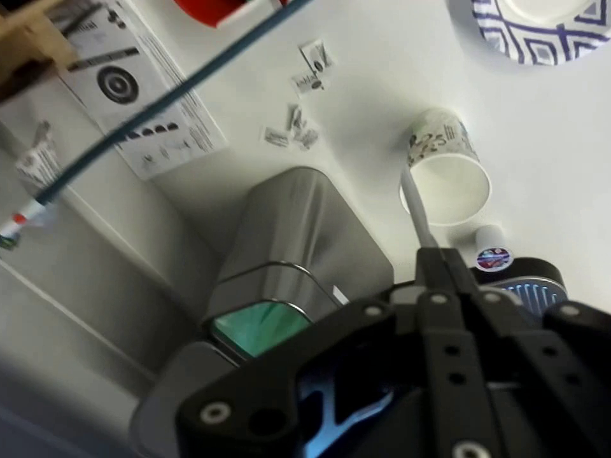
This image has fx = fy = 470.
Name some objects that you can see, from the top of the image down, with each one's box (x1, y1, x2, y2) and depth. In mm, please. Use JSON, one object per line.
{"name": "small sugar packet", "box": [299, 39, 335, 78], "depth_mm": 493}
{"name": "small sugar packet", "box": [291, 73, 325, 96], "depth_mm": 511}
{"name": "paper cup", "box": [407, 109, 491, 226], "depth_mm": 517}
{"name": "small sugar packet", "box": [261, 127, 290, 148], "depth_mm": 560}
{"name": "metal trash can", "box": [203, 167, 393, 361], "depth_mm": 480}
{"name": "paper cup", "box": [475, 225, 514, 272], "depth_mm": 601}

